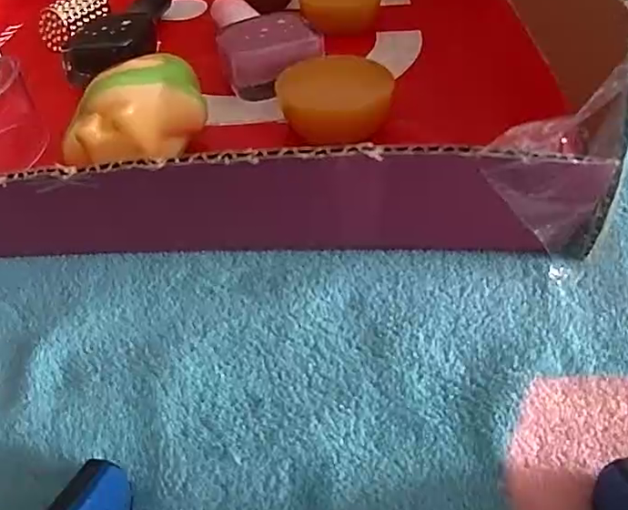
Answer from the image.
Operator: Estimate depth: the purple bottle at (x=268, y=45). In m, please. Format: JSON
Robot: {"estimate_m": 0.189}
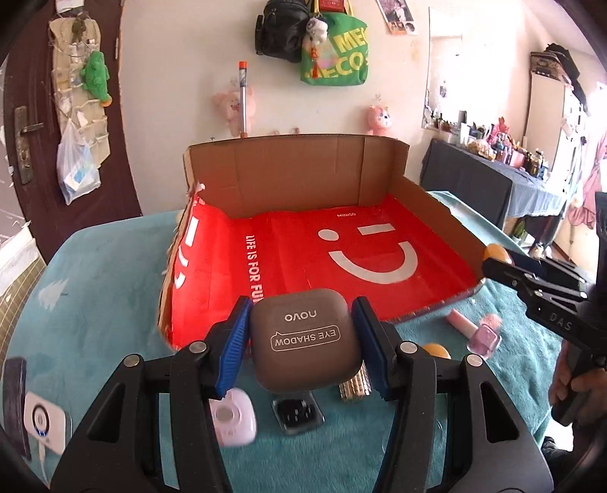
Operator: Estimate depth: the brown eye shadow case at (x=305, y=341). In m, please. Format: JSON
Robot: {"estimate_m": 0.092}
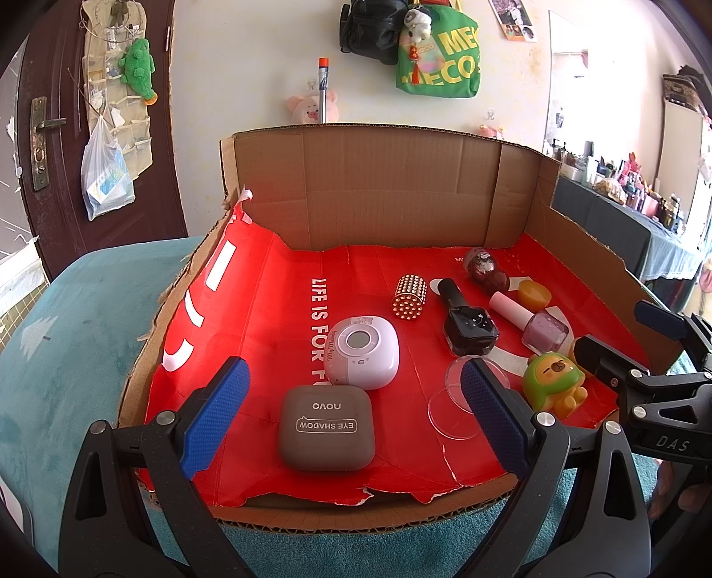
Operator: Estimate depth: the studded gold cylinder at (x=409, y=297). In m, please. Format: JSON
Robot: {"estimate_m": 0.203}
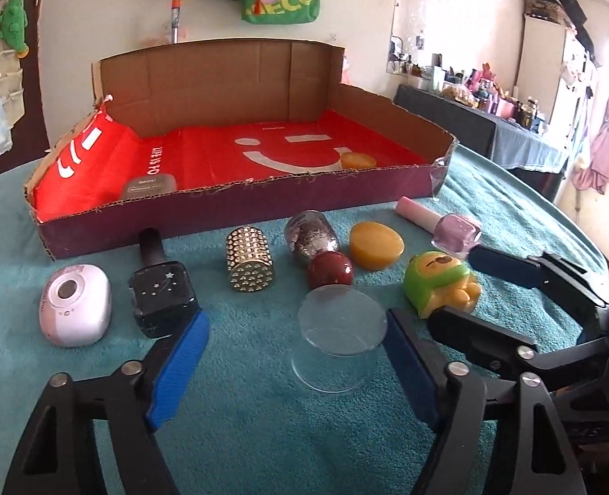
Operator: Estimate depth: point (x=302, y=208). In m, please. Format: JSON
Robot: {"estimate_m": 0.210}
